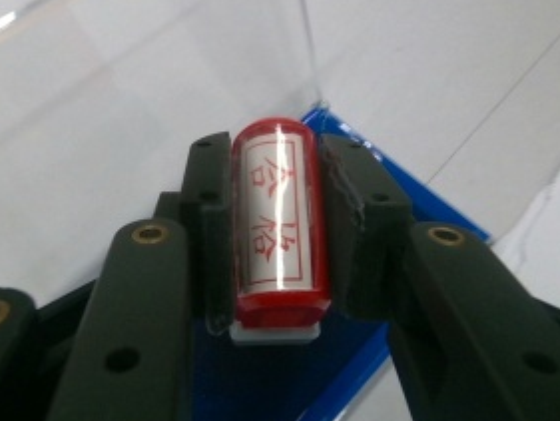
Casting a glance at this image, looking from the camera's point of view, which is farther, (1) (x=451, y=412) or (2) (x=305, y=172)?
(2) (x=305, y=172)

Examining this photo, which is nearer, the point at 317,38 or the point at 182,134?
the point at 182,134

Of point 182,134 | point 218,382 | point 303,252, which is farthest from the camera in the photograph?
point 182,134

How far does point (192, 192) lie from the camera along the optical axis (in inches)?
3.39

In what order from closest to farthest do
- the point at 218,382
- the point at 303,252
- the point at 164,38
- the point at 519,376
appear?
the point at 519,376, the point at 303,252, the point at 218,382, the point at 164,38

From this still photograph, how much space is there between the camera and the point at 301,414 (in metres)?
0.133

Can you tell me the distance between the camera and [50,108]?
19.4 centimetres

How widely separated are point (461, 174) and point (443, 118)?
0.030 m

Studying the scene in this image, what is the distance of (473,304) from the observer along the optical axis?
6.4 centimetres

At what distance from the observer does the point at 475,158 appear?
0.639ft

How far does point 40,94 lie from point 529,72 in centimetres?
23.5

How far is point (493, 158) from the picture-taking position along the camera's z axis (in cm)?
19.5

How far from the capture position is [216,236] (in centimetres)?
8.4

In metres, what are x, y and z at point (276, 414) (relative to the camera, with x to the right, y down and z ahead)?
(-0.001, 0.062, 0.132)

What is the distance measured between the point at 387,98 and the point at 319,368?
5.05 inches

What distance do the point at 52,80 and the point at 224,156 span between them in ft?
0.485

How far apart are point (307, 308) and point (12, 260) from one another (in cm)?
12.8

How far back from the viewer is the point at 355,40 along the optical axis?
0.222 metres

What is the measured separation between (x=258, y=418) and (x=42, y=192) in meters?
0.125

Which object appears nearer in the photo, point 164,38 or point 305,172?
point 305,172

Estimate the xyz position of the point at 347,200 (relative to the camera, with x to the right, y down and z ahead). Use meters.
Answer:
(0.014, -0.002, 0.092)

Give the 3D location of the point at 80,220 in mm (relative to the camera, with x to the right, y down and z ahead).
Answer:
(-82, 4, 171)

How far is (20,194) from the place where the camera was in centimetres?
17.4
